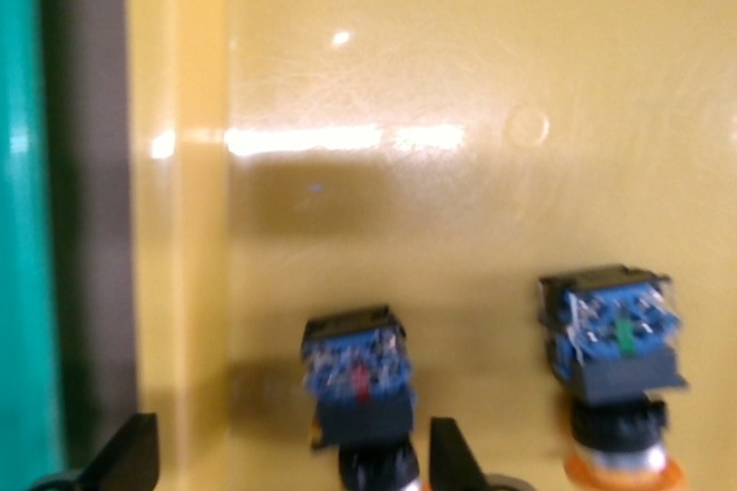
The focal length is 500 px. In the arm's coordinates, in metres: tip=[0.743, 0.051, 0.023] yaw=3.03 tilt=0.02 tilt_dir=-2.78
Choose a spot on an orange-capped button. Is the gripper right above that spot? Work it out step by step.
Orange-capped button: pixel (362, 386)
Spot straight below the gripper: (301, 392)
Gap right in the image ~ 0.022 m
Gap up in the image ~ 0.012 m
Image right, in the arm's axes = (cos(yaw), sin(yaw)) = (cos(3.03), sin(3.03)) = (-0.994, 0.111)
Image up, in the arm's axes = (-sin(yaw), cos(yaw)) = (-0.111, -0.994)
Move = gap right * image right + gap up * image up = 0.022 * (-0.994, 0.111) + 0.012 * (-0.111, -0.994) = (-0.023, -0.009) m
Goal = tip + move = (0.743, 0.051) + (-0.023, -0.009) = (0.720, 0.042) m
Distance to move = sqrt((-0.023)**2 + (-0.009)**2) = 0.025 m
Lined up (within 0.02 m)? 0.025 >= 0.02, so no
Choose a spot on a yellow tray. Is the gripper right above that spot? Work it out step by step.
Yellow tray: pixel (433, 66)
Spot straight below the gripper: (301, 392)
Gap right in the image ~ 0.049 m
Gap up in the image ~ 0.122 m
Image right, in the arm's axes = (cos(yaw), sin(yaw)) = (cos(3.03), sin(3.03)) = (-0.994, 0.111)
Image up, in the arm's axes = (-sin(yaw), cos(yaw)) = (-0.111, -0.994)
Move = gap right * image right + gap up * image up = 0.049 * (-0.994, 0.111) + 0.122 * (-0.111, -0.994) = (-0.062, -0.116) m
Goal = tip + move = (0.743, 0.051) + (-0.062, -0.116) = (0.681, -0.065) m
Distance to move = sqrt((-0.062)**2 + (-0.116)**2) = 0.132 m
Lined up (within 0.02 m)? 0.132 >= 0.02, so no
